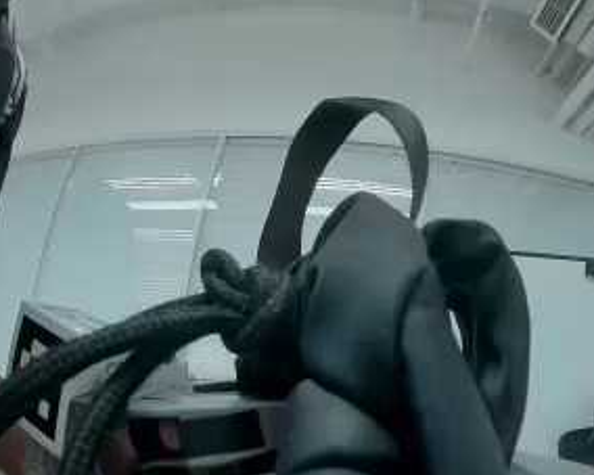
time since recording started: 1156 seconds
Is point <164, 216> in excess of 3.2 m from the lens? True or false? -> False.
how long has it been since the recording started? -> 1156 seconds
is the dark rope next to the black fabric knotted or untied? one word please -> knotted
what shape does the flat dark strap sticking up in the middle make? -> it curves over into a tall arch-like loop.
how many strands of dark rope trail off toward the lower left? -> two strands of rope trail off that way.
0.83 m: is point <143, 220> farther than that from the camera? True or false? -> True.
